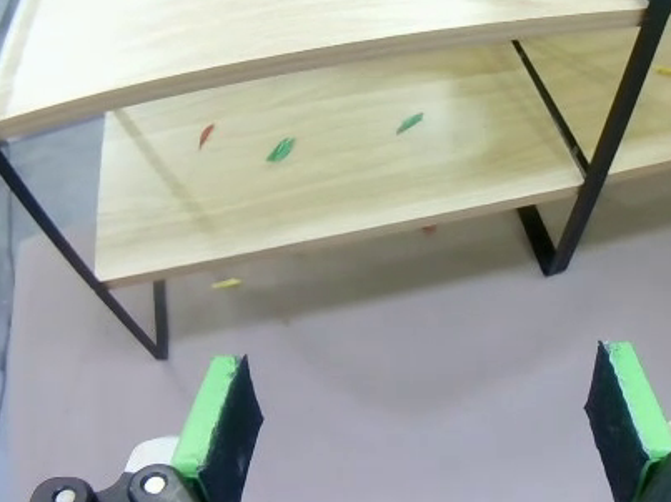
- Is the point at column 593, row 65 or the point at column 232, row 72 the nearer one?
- The point at column 232, row 72.
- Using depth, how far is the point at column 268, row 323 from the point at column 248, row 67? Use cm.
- 34.0 cm.
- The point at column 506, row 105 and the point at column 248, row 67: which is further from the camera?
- The point at column 506, row 105.
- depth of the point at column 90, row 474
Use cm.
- 53.4 cm.
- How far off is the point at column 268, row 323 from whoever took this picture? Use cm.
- 59.9 cm.
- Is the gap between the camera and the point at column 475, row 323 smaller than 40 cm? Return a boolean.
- False
